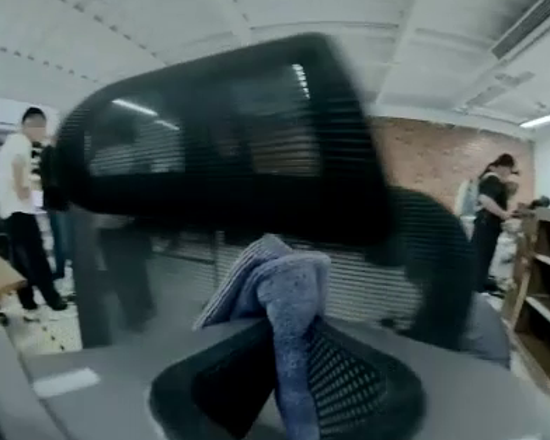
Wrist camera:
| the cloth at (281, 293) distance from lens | 4 inches |
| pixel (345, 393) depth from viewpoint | 3 inches |
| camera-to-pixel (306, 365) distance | 4 inches |
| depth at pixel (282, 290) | 4 inches |
